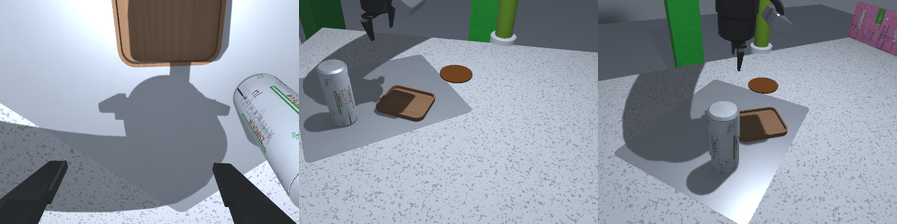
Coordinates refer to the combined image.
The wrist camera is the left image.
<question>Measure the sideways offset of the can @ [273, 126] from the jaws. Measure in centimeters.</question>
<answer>9.8 centimeters right</answer>
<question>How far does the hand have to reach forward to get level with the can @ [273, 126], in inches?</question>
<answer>2.7 inches</answer>
